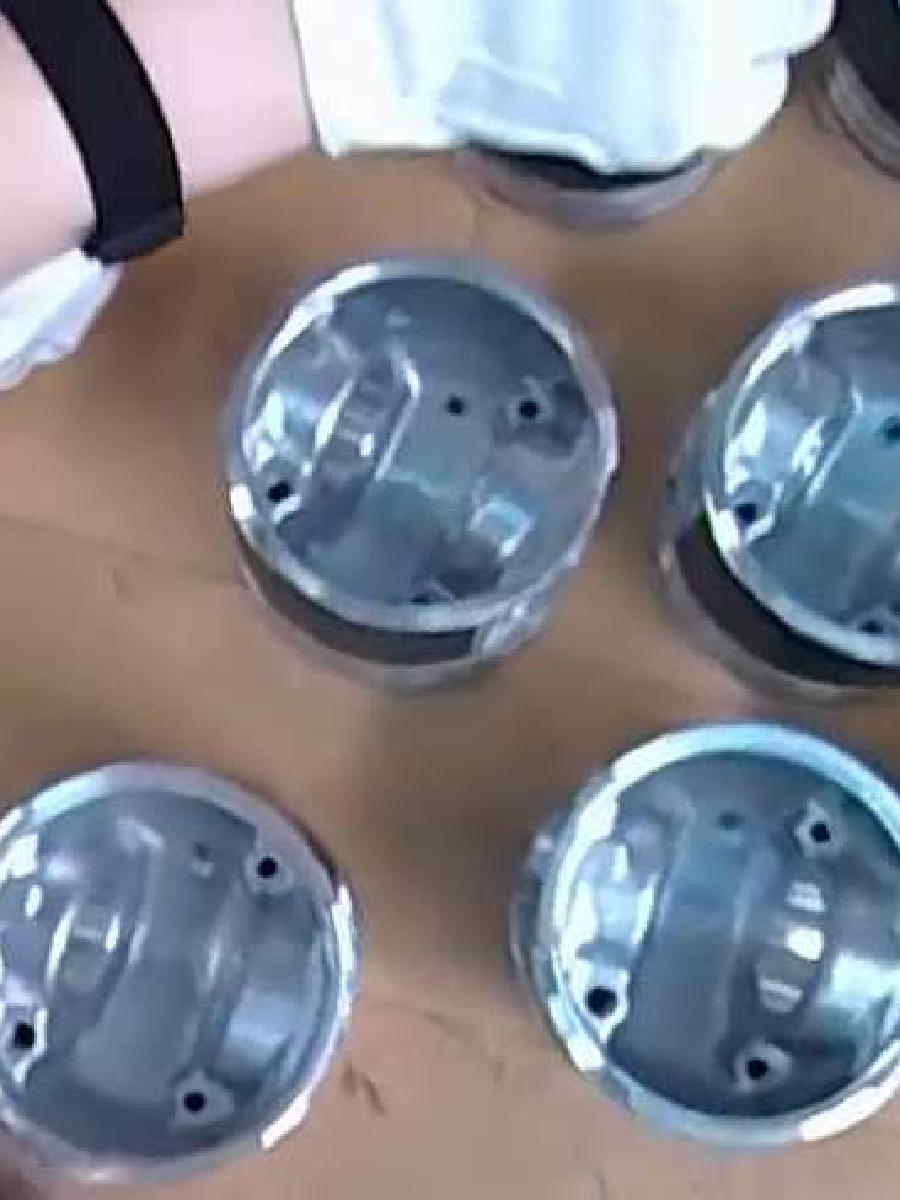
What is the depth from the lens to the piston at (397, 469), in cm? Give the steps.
Opposite edges: (419, 256), (419, 684)
Real size across the line of sight ≈ 13.6 cm
Size in the image = 684 − 256 = 428 px
Focal length ≈ 1820 px
Distance = focal length × real size ÷ size in the image = 1820 × 13.6 ÷ 428 = 57.8 cm
